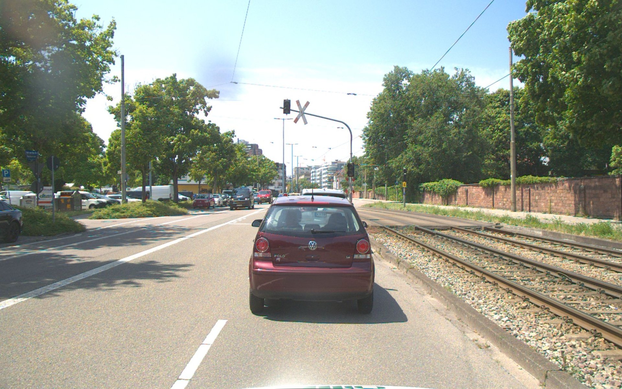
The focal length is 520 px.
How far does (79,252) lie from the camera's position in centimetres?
1357

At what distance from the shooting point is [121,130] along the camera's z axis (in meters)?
39.8

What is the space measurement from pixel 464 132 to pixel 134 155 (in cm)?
4276

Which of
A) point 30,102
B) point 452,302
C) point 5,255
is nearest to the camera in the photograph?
point 452,302

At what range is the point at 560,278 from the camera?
31.6 ft

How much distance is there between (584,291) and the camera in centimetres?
850

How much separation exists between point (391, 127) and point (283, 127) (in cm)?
1549

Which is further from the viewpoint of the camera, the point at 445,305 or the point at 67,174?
the point at 67,174

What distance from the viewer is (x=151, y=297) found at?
759 centimetres

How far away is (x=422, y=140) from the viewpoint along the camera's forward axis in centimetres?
6901

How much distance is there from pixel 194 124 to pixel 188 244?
34.1 m

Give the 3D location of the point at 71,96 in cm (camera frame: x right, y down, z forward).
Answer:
(-942, -346, 2014)

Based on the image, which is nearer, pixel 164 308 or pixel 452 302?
pixel 164 308

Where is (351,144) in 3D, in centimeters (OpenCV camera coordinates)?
(202, -251, 2941)

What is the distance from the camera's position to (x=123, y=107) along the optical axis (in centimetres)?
3690

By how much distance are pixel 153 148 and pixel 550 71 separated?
2706cm

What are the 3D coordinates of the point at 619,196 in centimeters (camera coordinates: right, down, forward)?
(1427, 22, 2460)

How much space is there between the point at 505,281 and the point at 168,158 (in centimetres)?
4345

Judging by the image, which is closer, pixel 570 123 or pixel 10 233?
pixel 10 233

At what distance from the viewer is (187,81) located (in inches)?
1923

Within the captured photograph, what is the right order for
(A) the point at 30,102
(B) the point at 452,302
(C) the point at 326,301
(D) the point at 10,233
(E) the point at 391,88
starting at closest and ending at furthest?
1. (C) the point at 326,301
2. (B) the point at 452,302
3. (D) the point at 10,233
4. (A) the point at 30,102
5. (E) the point at 391,88

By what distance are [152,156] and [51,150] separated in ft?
27.7

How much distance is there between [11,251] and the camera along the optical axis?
14778mm
